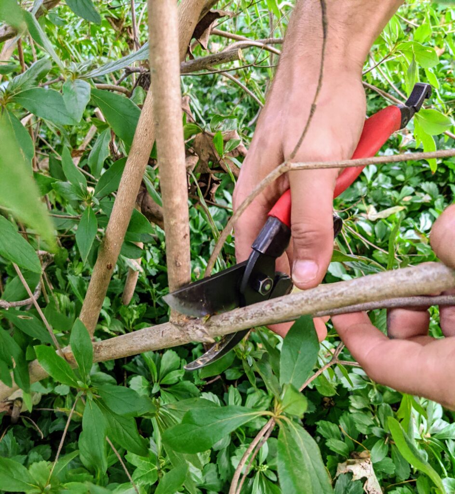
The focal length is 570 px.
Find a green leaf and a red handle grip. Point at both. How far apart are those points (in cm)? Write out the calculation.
Green leaf: at (206, 428), depth ≈ 26.5 cm
Red handle grip: at (363, 149), depth ≈ 35.7 cm
Difference in the image plane ≈ 17.2 cm
Depth difference = 35.7 − 26.5 = 9.2 cm
Total distance = √(difference in the image plane² + depth difference²) = √(17.2² + 9.2²) = 19.5 cm
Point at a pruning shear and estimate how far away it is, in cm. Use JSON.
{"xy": [277, 240], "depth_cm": 33.2}
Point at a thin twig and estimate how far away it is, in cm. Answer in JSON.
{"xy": [63, 437], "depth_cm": 30.6}
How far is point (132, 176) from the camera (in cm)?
32.4
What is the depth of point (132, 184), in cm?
32.4
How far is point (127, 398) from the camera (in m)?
0.309
